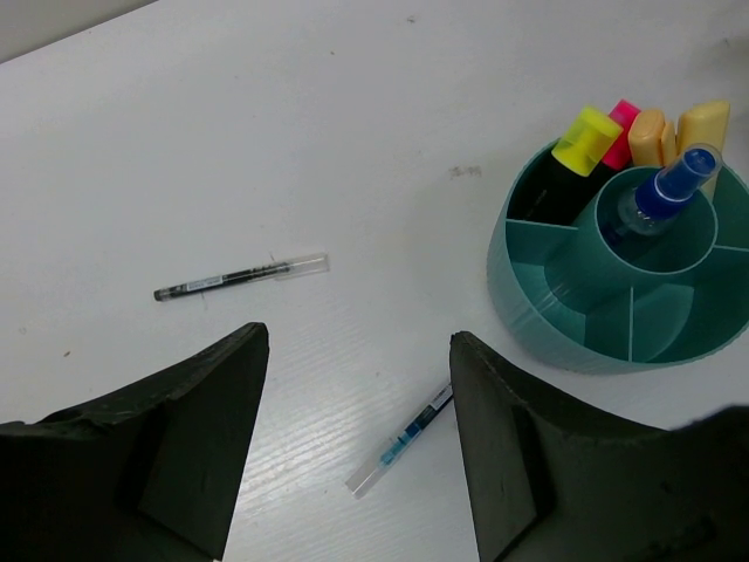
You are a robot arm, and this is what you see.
I need to move sideways to line up with the blue cap at pixel x=667, y=192, and the move is 14.8 centimeters right.
To line the gripper up with the yellow cap at pixel x=593, y=131, it needs to move 13.1 centimeters right.
Along the tool axis, the blue cap at pixel x=667, y=192 sits beyond the tool tip by 9.5 centimeters.
For the fingertips to be even with the yellow cap at pixel x=593, y=131, the arm must advance 15.3 centimeters.
